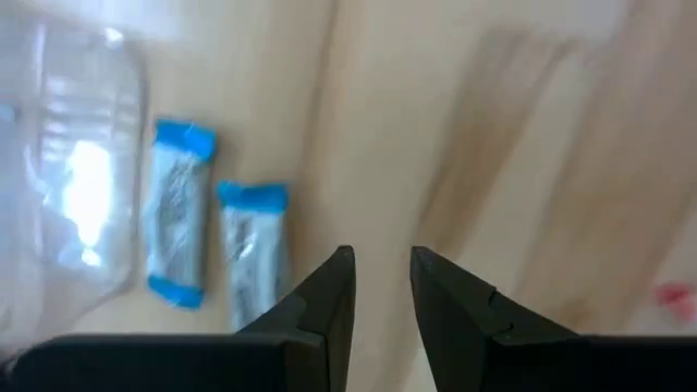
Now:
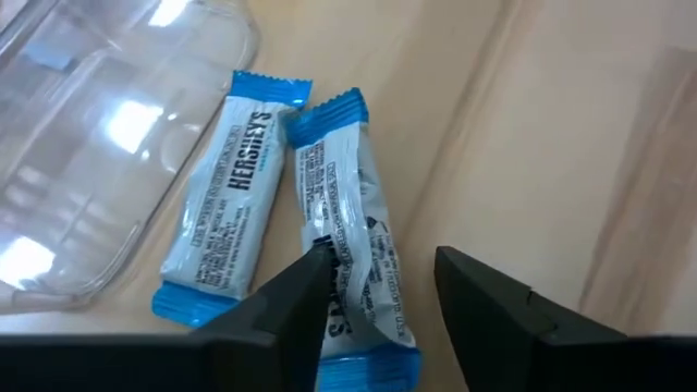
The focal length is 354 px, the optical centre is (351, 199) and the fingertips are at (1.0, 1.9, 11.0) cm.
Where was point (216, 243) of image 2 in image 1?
[174, 257]
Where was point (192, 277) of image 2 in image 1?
[166, 275]
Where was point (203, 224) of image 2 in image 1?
[163, 247]
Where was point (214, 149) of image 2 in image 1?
[155, 194]
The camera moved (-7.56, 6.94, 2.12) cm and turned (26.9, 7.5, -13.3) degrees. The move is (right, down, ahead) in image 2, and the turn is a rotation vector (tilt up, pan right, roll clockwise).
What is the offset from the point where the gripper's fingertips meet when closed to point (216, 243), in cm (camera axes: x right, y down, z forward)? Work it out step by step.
Same point in image 1: (174, 257)
Lens distortion: small
Without the rotation = (174, 257) rotated by (-26.9, -7.5, 13.3) degrees = (34, 405)
Parallax in x = 34 - 216 = -182 px
Pixels from centre = 34 - 351 = -317 px
Depth = (focal length * move right - pixels from centre * move ahead) / parallax = (354 * (-7.56) - (-317) * 2.12) / (-182) = (-2676.24 - (-672.04)) / (-182) = -2004.2 / (-182) = 11.0 cm
Right of the camera = (x - centre x) * depth / focal length = (216 - 351) * 11.0 / 354 = -4.2 cm
Down from the camera = (y - centre y) * depth / focal length = (243 - 199) * 11.0 / 354 = 1.4 cm
Offset = (right, down, depth) - fingertips = (-4.2, 1.4, 11.0) - (1.0, 1.9, 11.0) = (-5.2, -0.5, 0.0) cm
Between the fingers? no
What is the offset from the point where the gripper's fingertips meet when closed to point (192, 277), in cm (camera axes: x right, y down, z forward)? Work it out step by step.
Same point in image 1: (166, 275)
Lens distortion: small
Without the rotation = (166, 275) rotated by (-26.9, -7.5, 13.3) degrees = (8, 430)
Parallax in x = 8 - 192 = -184 px
Pixels from centre = 8 - 351 = -343 px
Depth = (focal length * move right - pixels from centre * move ahead) / parallax = (354 * (-7.56) - (-343) * 2.12) / (-184) = (-2676.24 - (-727.16)) / (-184) = -1949.08 / (-184) = 10.6 cm
Right of the camera = (x - centre x) * depth / focal length = (192 - 351) * 10.6 / 354 = -4.8 cm
Down from the camera = (y - centre y) * depth / focal length = (277 - 199) * 10.6 / 354 = 2.3 cm
Offset = (right, down, depth) - fingertips = (-4.8, 2.3, 10.6) - (1.0, 1.9, 11.0) = (-5.8, 0.4, -0.4) cm
Between the fingers? no
